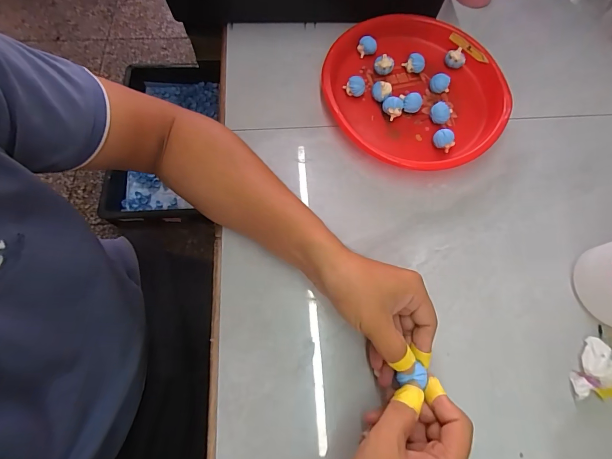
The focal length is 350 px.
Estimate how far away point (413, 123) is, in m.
0.48
